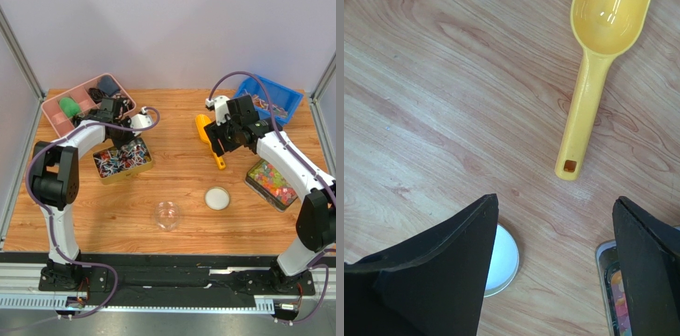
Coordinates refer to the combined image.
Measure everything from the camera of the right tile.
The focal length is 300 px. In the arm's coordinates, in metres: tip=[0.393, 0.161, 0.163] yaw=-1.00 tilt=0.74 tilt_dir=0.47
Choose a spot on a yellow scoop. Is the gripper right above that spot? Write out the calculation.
Yellow scoop: pixel (586, 105)
Where the gripper would land: (541, 163)
Offset right in the picture ≈ 0.037 m
Offset up in the picture ≈ 0.052 m
Picture right, in the arm's axes = (cos(yaw), sin(yaw)) = (cos(-1.00), sin(-1.00)) = (0.540, -0.841)
Picture up, in the arm's axes = (-sin(yaw), cos(yaw)) = (0.841, 0.540)
Move = offset right × picture right + offset up × picture up = 0.037 × (0.540, -0.841) + 0.052 × (0.841, 0.540) = (0.064, -0.003) m
New position = tip + move = (0.393, 0.161) + (0.064, -0.003) = (0.457, 0.158) m
Distance to move = √(0.064² + (-0.003)²) = 0.064 m
Lined up (within 0.02 m)? 0.064 ≥ 0.02, so no
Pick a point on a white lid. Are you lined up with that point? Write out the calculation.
White lid: pixel (502, 255)
Where the gripper would land: (541, 163)
Offset right in the picture ≈ -0.041 m
Offset up in the picture ≈ -0.096 m
Picture right, in the arm's axes = (cos(yaw), sin(yaw)) = (cos(-1.00), sin(-1.00)) = (0.540, -0.841)
Picture up, in the arm's axes = (-sin(yaw), cos(yaw)) = (0.841, 0.540)
Move = offset right × picture right + offset up × picture up = -0.041 × (0.540, -0.841) + (-0.096) × (0.841, 0.540) = (-0.103, -0.017) m
New position = tip + move = (0.393, 0.161) + (-0.103, -0.017) = (0.290, 0.144) m
Distance to move = √((-0.103)² + (-0.017)²) = 0.104 m
Lined up (within 0.02 m)? 0.104 ≥ 0.02, so no
